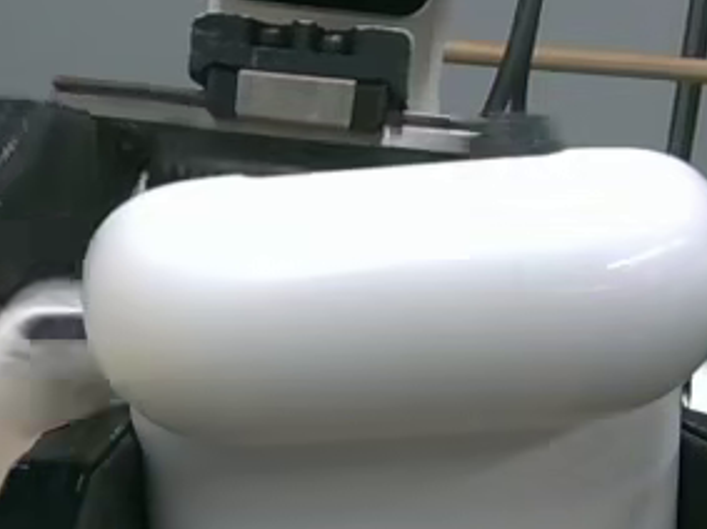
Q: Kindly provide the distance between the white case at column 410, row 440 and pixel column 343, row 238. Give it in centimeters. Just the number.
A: 2.0
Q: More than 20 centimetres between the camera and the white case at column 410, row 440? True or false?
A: False.
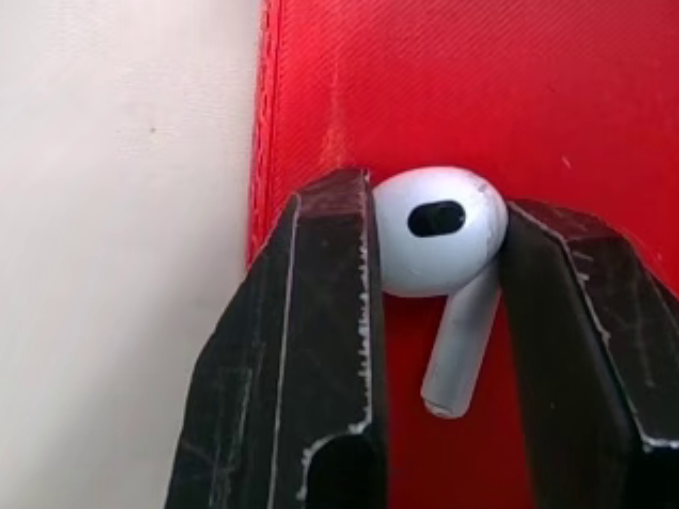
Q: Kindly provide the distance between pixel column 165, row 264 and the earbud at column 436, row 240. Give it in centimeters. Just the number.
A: 4.8
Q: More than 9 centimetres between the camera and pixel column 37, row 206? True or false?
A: True.
